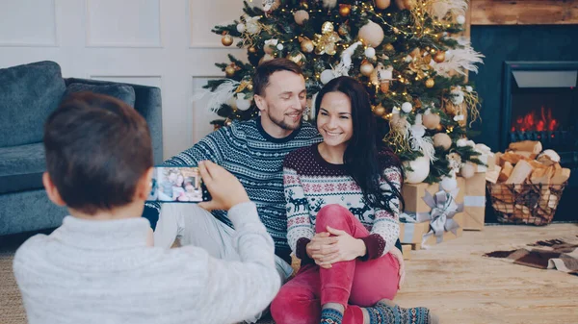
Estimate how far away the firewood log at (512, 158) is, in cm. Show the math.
Endpoints: (499, 158), (529, 158)
Actual size ≈ 15.9 cm
Apparent size = 529 - 499 = 30 px
Focal length ≈ 560 px
Distance = focal length × actual size / apparent size = 560 × 15.9 / 30 = 296.8 cm
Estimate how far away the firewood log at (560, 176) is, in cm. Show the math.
Endpoints: (552, 176), (570, 176)
Actual size ≈ 8.7 cm
Apparent size = 570 - 552 = 18 px
Distance = focal length × actual size / apparent size = 560 × 8.7 / 18 = 270.7 cm
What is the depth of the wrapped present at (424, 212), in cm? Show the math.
Endpoints: (417, 183), (417, 248)
Actual size ≈ 28.6 cm
Apparent size = 248 - 183 = 65 px
Distance = focal length × actual size / apparent size = 560 × 28.6 / 65 = 246.4 cm
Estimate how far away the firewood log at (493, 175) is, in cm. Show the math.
Endpoints: (495, 164), (489, 182)
Actual size ≈ 9.1 cm
Apparent size = √((495 - 489)² + (182 - 164)²) = 19 px
Distance = focal length × actual size / apparent size = 560 × 9.1 / 19 = 268.2 cm
